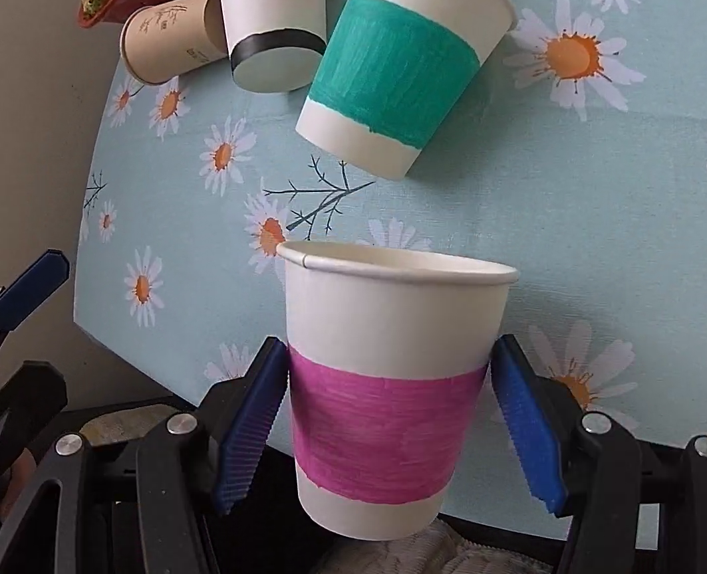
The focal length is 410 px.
Q1. Depth reading at the surface at <563, 373>, in centimeters?
A1. 15.3 cm.

Q2. Can you tell how far the surface at <194, 242> is from the camera, in centimeters?
A2. 26.9 cm.

Q3. Estimate the depth separation of the surface at <376, 566> relative to the surface at <441, 375>. [centimeters]
A3. 28.1 cm.

Q4. how far apart the surface at <563, 373> and the surface at <376, 566>
[centimeters]
A4. 36.5 cm.

